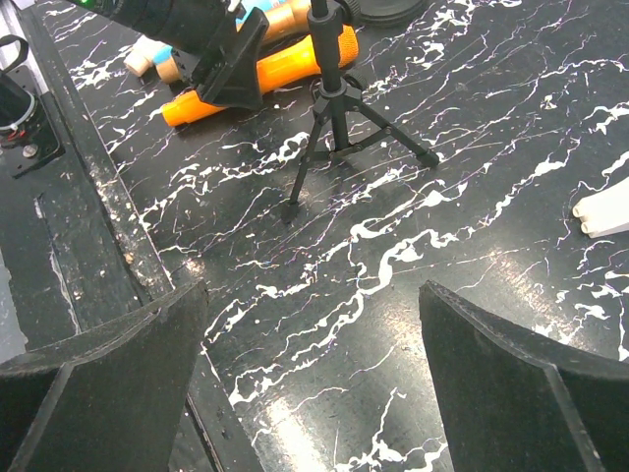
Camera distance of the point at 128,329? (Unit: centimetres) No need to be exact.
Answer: 9 centimetres
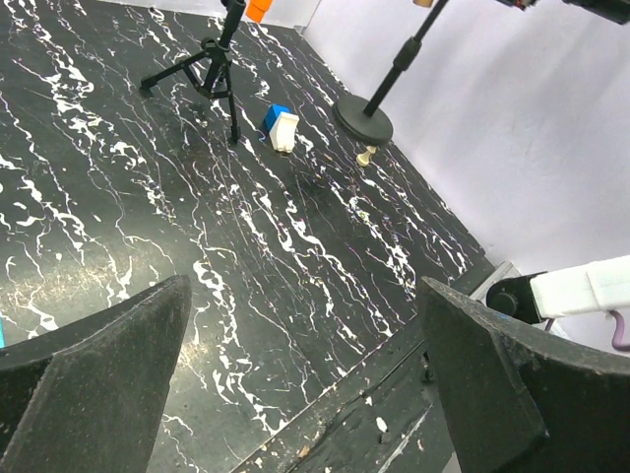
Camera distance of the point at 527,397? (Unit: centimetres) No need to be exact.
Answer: 8 centimetres
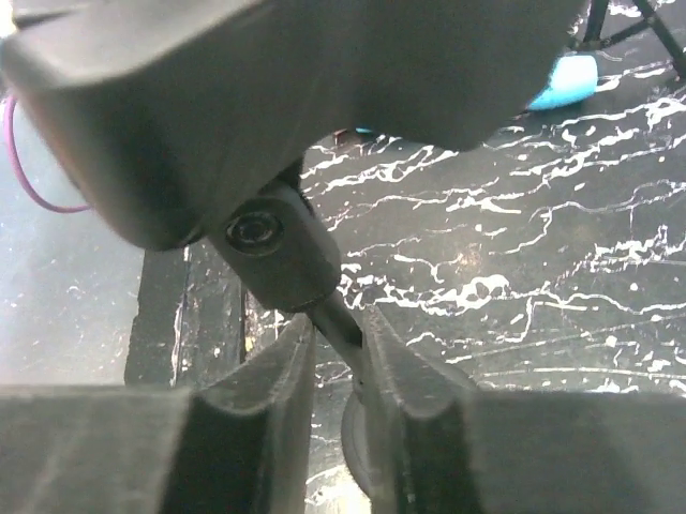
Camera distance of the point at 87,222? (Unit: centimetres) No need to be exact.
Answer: 53 centimetres
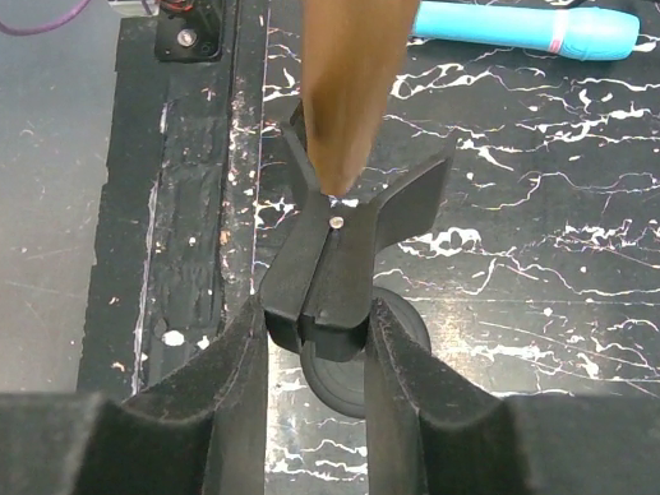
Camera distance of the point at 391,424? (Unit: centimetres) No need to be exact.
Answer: 8 centimetres
